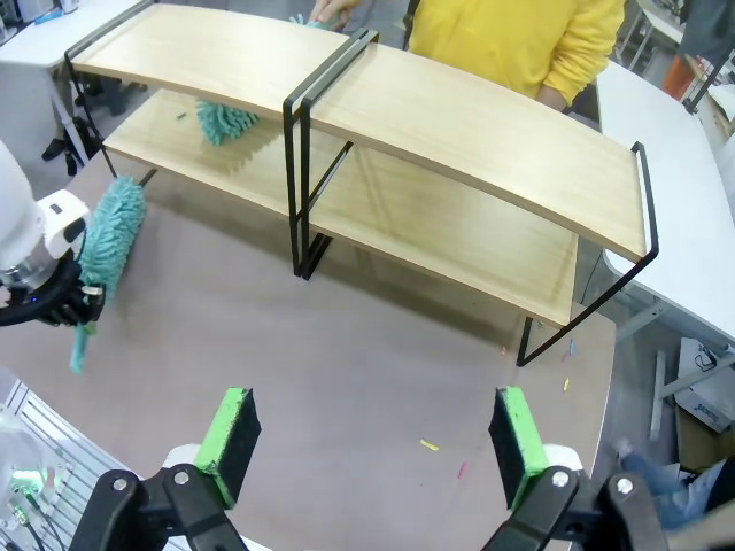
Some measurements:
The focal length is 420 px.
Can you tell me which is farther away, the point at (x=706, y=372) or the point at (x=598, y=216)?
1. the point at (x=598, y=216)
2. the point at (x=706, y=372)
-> 2.
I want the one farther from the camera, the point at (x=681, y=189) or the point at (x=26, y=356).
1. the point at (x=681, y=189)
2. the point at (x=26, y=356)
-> 1.
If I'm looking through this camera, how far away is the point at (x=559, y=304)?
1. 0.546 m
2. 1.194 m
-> 1.
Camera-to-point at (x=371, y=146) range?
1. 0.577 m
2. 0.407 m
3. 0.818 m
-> 2.
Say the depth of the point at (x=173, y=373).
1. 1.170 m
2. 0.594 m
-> 2.
